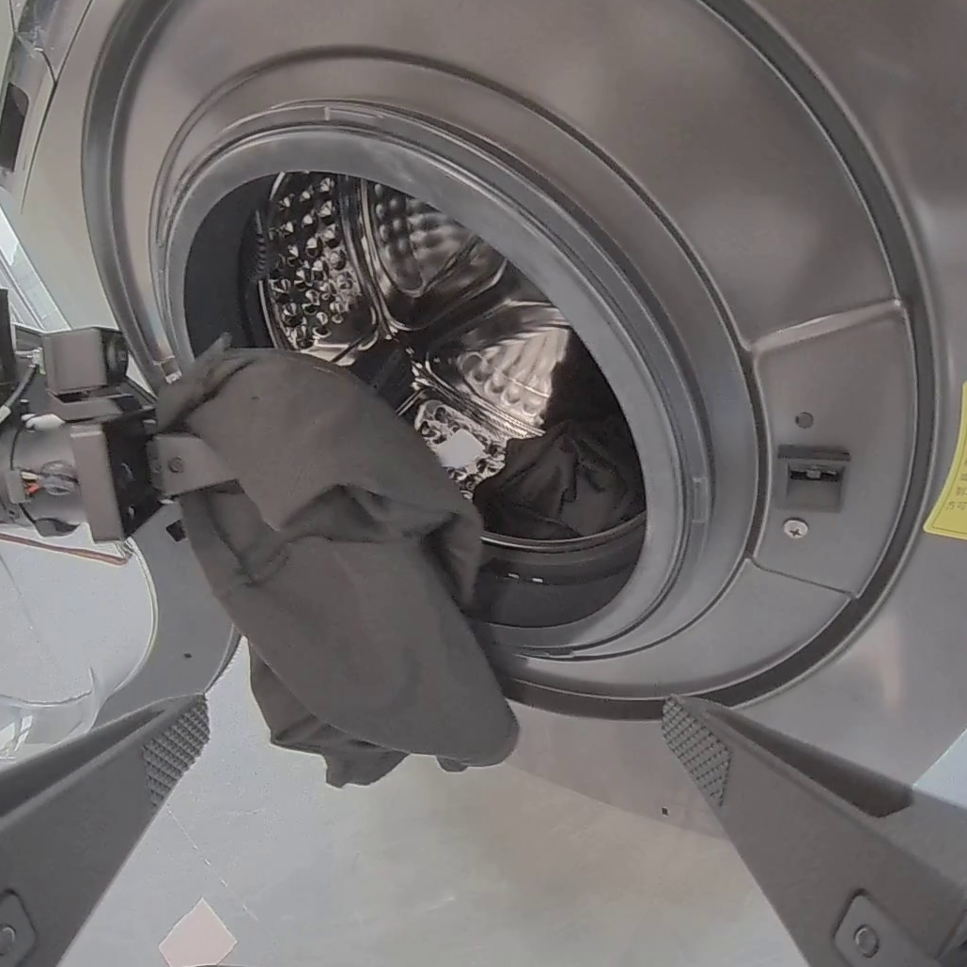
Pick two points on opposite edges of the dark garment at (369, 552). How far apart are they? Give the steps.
True size ≈ 13.2 cm
Edges: (216, 594), (479, 523)
Size in pixels = sqrt((479 - 216)^2 + (594 - 523)^2) = 272 px
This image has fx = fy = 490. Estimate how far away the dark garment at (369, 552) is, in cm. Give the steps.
Depth = focal length * true size / size in pixels = 490 * 13.2 / 272 = 23.8 cm
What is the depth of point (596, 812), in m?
0.41
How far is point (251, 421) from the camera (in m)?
0.19
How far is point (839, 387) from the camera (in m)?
0.10
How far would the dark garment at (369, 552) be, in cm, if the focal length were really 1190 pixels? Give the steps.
Depth = focal length * true size / size in pixels = 1190 * 13.2 / 272 = 57.8 cm
